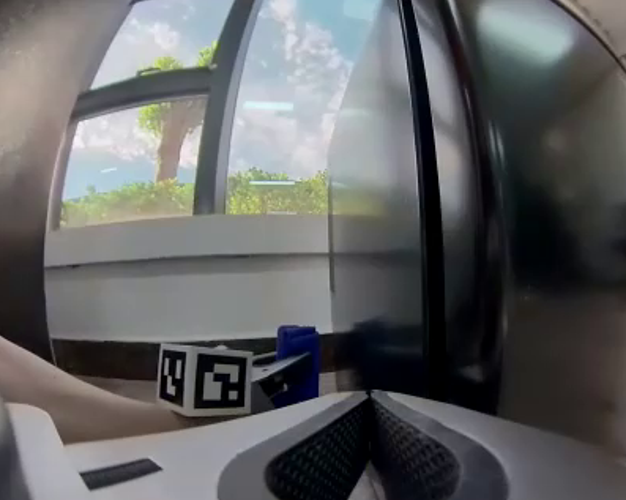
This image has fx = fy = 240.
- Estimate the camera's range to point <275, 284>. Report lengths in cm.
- 58 cm
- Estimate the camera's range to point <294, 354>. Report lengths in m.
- 0.33 m
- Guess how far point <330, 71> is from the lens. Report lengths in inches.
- 40 in
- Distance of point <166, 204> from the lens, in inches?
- 35 in
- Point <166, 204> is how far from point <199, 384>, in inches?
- 35 in
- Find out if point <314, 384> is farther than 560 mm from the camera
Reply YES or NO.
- NO
